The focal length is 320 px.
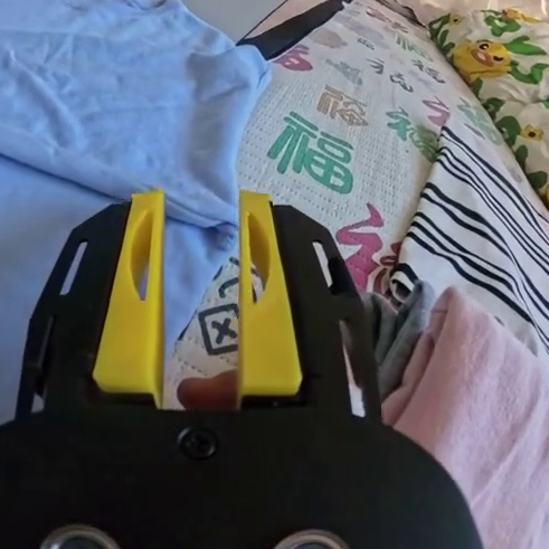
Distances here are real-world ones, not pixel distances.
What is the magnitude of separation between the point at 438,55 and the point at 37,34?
143.3cm

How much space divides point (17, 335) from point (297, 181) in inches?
11.58

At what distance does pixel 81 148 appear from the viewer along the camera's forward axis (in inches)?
8.62

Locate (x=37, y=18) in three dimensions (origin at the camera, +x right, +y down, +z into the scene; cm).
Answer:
(-32.7, -35.5, 25.8)

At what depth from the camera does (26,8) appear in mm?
258

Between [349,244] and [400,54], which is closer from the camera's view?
[349,244]

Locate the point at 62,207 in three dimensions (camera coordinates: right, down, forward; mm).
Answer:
(-162, -46, 202)

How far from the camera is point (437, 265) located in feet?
1.105

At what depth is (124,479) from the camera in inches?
1.75

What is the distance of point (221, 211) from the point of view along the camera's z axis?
0.840 ft

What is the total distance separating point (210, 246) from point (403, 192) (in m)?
0.276

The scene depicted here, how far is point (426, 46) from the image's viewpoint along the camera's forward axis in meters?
1.050

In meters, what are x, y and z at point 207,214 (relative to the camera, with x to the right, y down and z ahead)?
(-0.054, -0.049, 0.250)

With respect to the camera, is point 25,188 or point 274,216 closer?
point 274,216

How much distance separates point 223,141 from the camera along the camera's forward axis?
0.286 metres

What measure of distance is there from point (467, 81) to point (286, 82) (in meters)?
1.014

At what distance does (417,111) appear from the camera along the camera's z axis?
56.6 centimetres

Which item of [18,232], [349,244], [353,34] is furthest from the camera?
[353,34]

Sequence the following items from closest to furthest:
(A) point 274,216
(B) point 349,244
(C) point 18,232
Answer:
1. (A) point 274,216
2. (C) point 18,232
3. (B) point 349,244

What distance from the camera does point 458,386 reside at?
0.160 meters

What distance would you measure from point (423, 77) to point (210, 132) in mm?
807

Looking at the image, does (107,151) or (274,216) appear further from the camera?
(107,151)

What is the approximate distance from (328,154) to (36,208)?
1.078ft
